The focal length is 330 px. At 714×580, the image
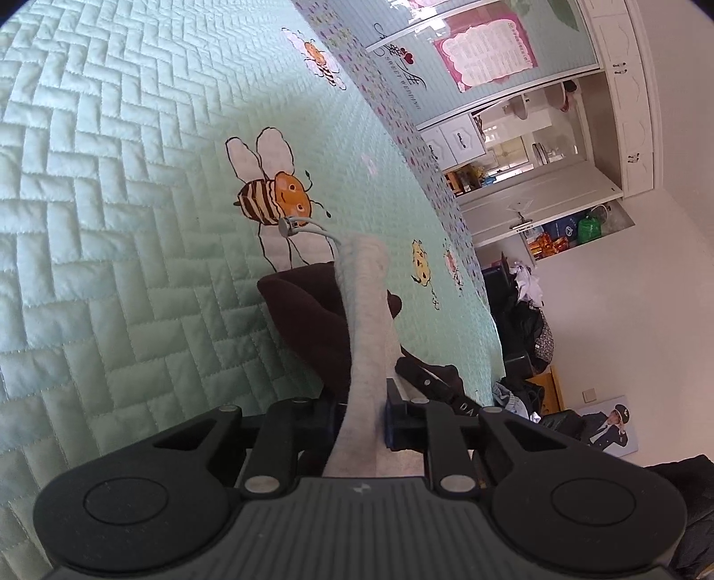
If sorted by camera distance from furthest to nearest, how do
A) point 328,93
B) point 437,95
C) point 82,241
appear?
point 437,95 → point 328,93 → point 82,241

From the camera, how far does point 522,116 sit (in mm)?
2296

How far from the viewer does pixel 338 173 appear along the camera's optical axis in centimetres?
36.7

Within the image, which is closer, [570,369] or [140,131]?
[140,131]

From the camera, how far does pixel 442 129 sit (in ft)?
7.027

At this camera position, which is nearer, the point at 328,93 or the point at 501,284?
the point at 328,93

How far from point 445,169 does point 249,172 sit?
247.7cm

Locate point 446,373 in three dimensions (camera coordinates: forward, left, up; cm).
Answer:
(39.7, -10.4, -8.0)

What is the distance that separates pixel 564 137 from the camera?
270.1 centimetres

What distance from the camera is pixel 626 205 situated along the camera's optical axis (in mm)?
2323

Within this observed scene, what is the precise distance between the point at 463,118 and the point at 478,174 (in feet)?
7.025

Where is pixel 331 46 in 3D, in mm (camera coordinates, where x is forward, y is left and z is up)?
(613, 72, 621)

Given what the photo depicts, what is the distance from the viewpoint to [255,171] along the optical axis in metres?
0.231

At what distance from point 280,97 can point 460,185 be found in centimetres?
430.5

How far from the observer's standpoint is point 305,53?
41.4 cm

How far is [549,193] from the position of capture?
267.3 centimetres

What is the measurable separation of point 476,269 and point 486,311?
0.266 meters

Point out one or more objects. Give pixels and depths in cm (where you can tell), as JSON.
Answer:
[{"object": "bunched grey garment", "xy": [366, 321]}, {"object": "bee-patterned bed quilt", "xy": [134, 223], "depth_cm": 13.0}]
